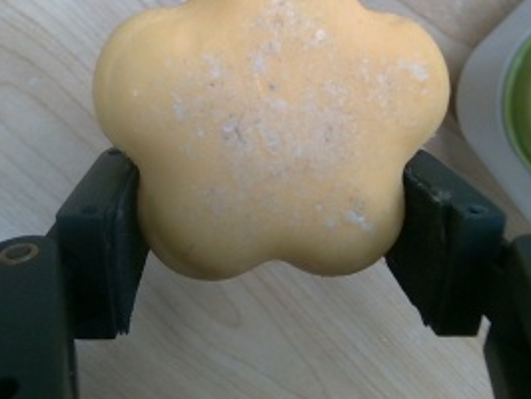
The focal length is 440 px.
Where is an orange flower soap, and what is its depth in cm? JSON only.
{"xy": [272, 100], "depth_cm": 7.0}
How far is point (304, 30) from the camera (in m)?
0.068
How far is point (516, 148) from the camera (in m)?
0.114
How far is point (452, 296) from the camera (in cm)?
7.2
